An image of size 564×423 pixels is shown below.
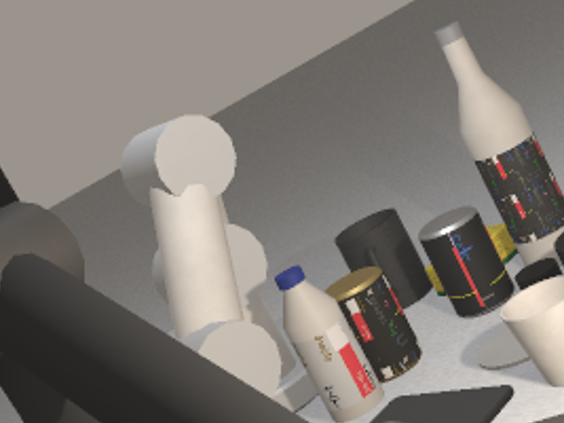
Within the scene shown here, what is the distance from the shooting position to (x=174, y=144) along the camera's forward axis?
120.8 centimetres

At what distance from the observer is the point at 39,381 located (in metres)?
0.708

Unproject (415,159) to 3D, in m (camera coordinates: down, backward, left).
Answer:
(-0.106, -2.247, -0.273)

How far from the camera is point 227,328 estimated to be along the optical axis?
111.4cm

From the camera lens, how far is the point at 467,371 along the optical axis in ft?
3.633

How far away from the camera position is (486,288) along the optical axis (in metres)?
1.218

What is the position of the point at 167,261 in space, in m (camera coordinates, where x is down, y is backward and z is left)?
(0.053, -1.191, 0.120)

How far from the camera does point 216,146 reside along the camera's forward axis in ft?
4.039

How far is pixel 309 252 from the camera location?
1.943 meters

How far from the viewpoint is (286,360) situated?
1273 millimetres
